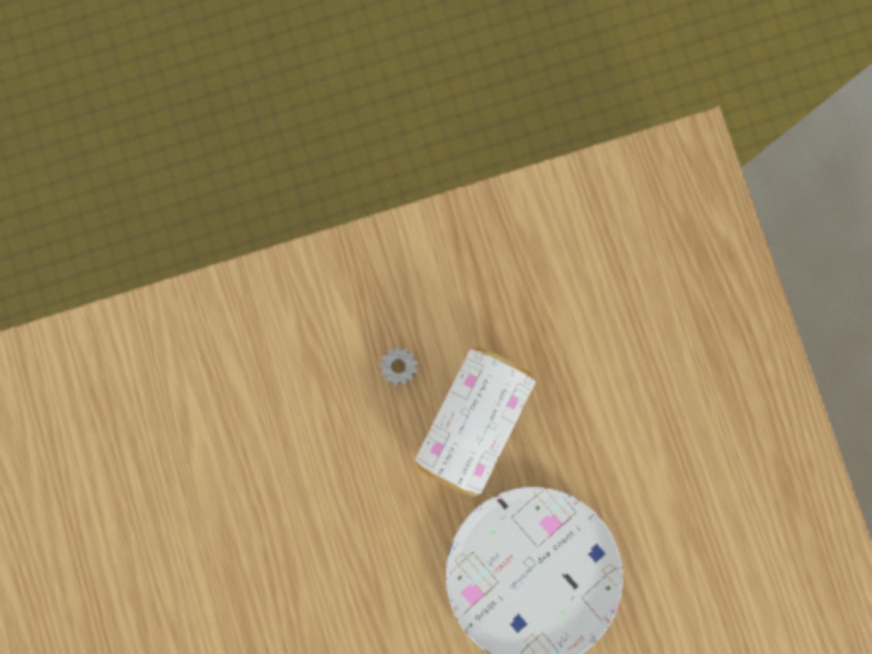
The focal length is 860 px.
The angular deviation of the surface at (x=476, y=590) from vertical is 90°.
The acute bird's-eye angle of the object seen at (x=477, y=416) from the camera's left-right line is 63°.
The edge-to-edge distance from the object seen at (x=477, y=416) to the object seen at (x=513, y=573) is 1.2 cm.
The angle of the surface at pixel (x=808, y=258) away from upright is 0°.
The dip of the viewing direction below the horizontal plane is 85°.
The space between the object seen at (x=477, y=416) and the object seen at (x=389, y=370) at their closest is 3.8 cm.
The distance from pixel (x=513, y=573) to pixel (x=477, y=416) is 16.2 cm.
